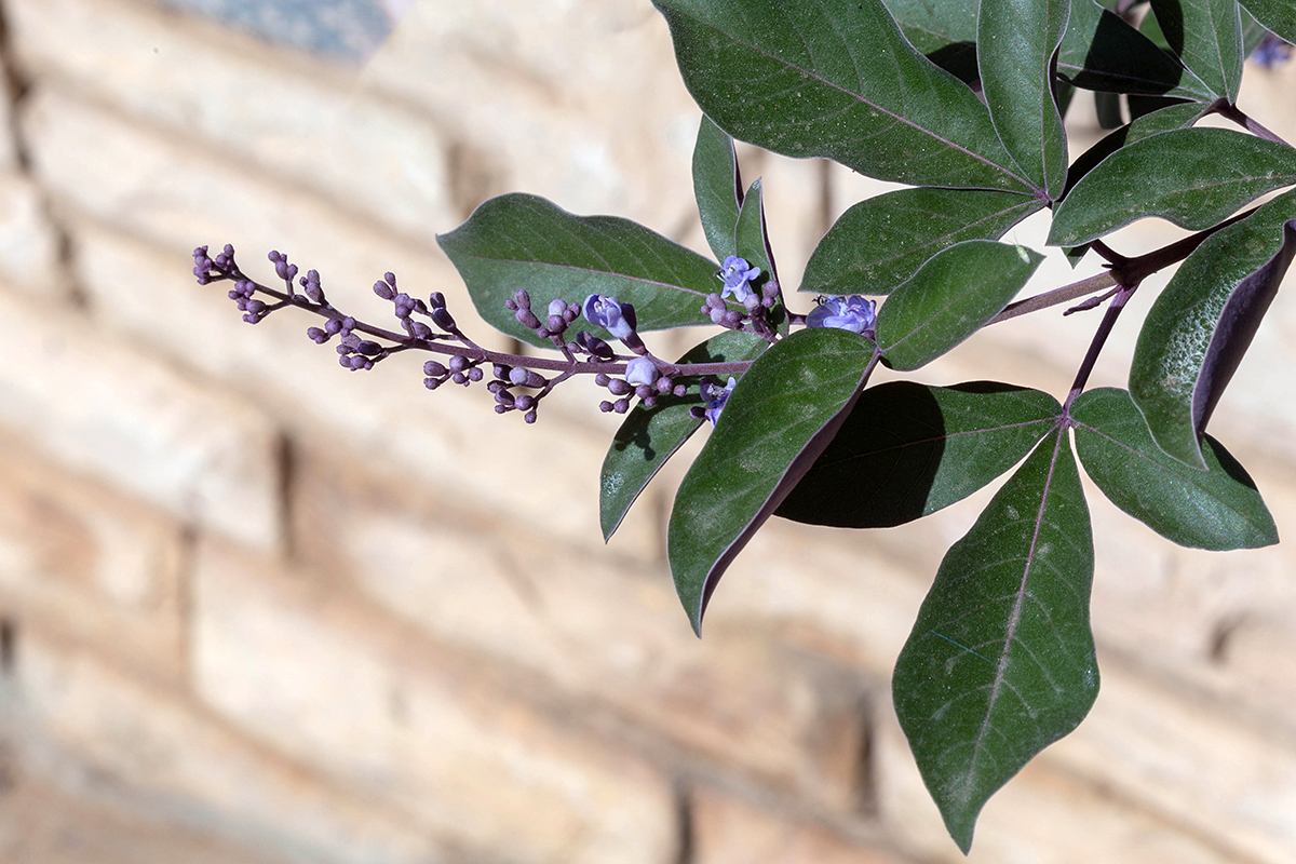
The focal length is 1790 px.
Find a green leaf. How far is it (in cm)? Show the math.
Position in the image: (1000, 640)
Opposite edges: (950, 835), (1063, 430)
Span in the image = √((1063 − 950)² + (835 − 430)²) = 420 px
True span ≈ 6.0 cm
Depth = focal length × true span ÷ span in the image = 1790 × 6.0 ÷ 420 = 25.6 cm
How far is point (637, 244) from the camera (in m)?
0.28
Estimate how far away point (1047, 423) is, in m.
0.27
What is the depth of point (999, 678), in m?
0.25
